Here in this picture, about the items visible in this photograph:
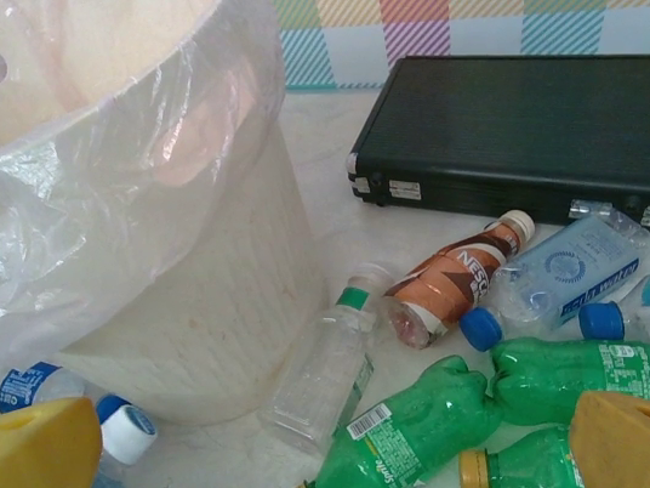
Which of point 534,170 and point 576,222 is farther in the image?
point 534,170

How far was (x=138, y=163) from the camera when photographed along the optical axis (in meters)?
0.199

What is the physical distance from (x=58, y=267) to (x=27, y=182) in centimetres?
3.4

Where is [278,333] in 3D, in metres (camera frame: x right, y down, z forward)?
(-0.035, 0.068, 0.362)

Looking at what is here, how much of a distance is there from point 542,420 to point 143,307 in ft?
0.884

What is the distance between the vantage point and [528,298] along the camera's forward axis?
0.363m

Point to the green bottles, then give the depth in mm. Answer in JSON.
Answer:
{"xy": [575, 374], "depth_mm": 310}

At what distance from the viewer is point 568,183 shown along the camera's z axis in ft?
1.342

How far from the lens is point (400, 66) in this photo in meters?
0.576

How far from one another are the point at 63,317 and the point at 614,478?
0.197m

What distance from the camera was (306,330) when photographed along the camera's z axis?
38.4 centimetres

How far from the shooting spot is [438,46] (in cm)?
62.8

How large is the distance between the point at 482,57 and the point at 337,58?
225 millimetres

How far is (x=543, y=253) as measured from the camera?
1.237ft

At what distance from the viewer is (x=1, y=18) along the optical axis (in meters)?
0.351

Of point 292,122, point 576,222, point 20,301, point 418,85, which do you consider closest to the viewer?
point 20,301

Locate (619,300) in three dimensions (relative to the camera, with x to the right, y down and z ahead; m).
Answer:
(0.236, 0.045, 0.379)

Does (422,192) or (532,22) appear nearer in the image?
(422,192)
